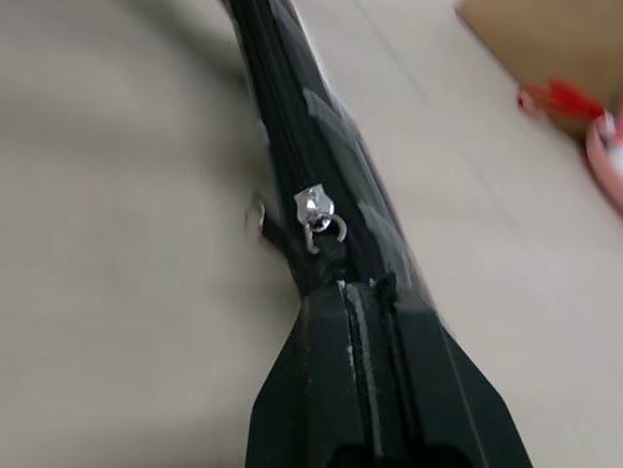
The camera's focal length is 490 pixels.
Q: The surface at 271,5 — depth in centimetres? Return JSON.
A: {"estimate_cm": 15.7}
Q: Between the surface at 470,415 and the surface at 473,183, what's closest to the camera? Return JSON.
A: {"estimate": "surface at 470,415"}
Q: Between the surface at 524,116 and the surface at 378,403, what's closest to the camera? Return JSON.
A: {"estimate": "surface at 378,403"}
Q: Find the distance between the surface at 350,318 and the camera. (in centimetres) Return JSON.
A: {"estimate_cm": 7.2}
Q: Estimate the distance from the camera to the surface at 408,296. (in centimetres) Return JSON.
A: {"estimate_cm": 7.7}
